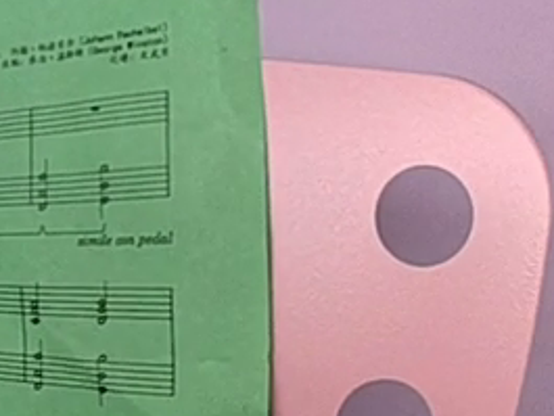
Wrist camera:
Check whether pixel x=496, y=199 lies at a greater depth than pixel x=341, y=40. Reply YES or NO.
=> NO
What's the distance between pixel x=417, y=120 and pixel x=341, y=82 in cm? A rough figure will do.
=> 2 centimetres
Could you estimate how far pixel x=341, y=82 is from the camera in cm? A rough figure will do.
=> 15 centimetres
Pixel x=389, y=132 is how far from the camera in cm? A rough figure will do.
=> 15 centimetres
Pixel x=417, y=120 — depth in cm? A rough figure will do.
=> 14 centimetres
